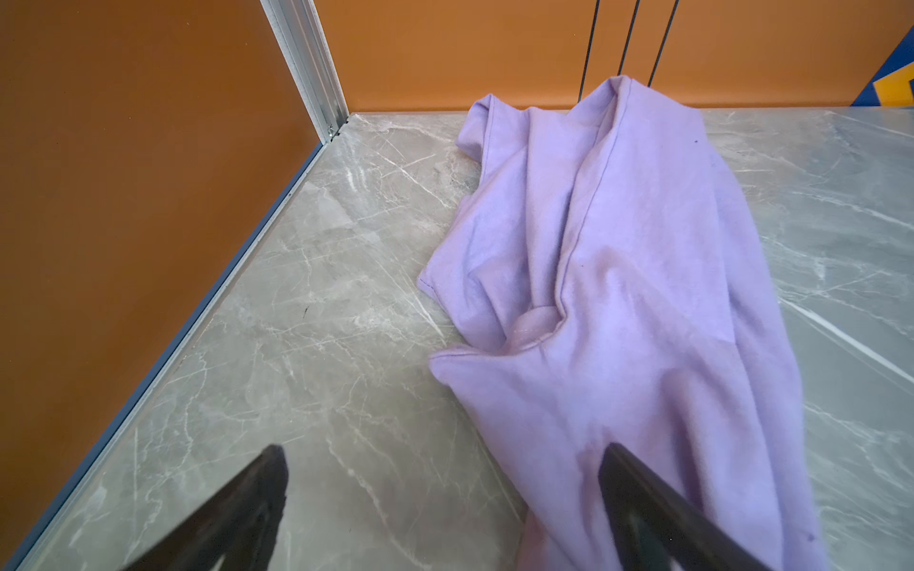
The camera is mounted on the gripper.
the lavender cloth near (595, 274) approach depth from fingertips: 3.9 inches
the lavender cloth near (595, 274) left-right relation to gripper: Right
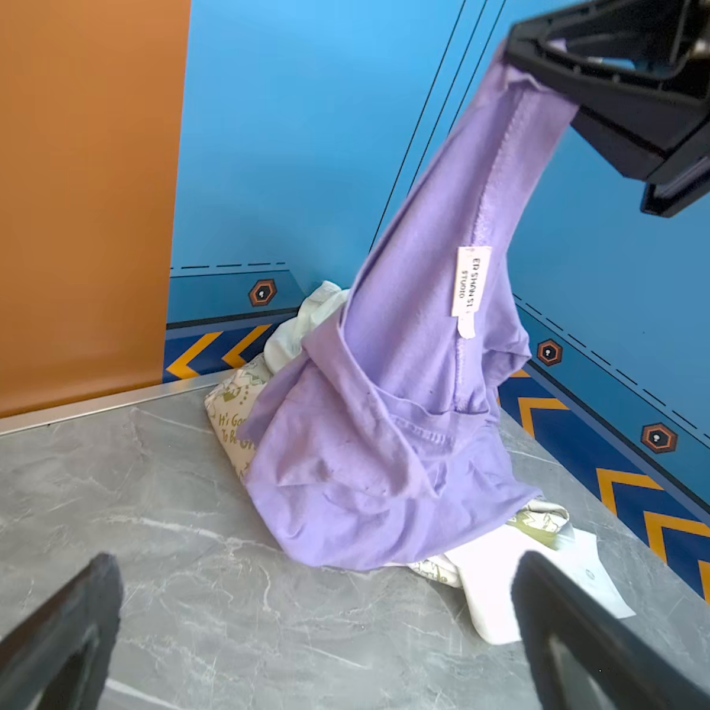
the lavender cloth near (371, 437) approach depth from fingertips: 5.9 inches
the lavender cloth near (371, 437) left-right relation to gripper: Right
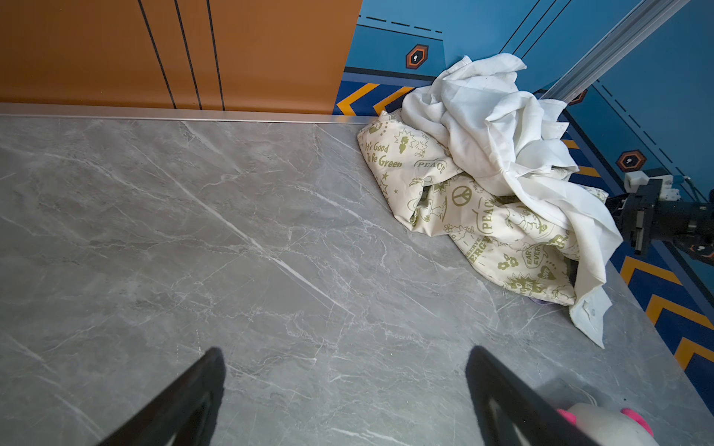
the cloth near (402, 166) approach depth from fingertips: 13.2 inches
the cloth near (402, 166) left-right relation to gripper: Right
